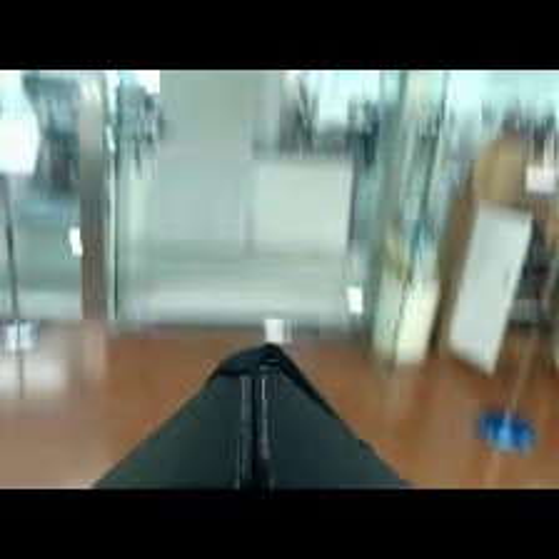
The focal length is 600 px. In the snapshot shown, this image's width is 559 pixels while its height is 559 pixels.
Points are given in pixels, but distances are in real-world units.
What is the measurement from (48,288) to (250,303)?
2.949 ft

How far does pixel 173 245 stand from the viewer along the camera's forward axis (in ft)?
8.70

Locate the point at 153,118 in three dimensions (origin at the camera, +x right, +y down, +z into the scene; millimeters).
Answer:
(-436, -696, 2439)

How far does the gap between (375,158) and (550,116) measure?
28.93 inches

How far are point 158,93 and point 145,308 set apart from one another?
36.92 inches

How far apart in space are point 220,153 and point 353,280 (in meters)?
0.86

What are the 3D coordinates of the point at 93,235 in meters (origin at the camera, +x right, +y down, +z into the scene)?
(-0.704, -0.226, 2.525)

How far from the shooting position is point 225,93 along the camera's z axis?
2.44m

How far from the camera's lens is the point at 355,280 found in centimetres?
282.3

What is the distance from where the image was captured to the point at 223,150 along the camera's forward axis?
252.5 centimetres

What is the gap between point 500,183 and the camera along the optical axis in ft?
8.31

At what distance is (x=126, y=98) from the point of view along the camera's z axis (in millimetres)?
2394

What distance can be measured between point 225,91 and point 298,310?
1.04m

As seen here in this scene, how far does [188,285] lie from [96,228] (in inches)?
19.01

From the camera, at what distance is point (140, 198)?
8.390ft

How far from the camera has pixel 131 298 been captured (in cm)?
270.5

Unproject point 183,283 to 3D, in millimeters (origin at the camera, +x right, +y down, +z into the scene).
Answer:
(-350, -28, 2721)

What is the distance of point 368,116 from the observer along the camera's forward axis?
8.341ft
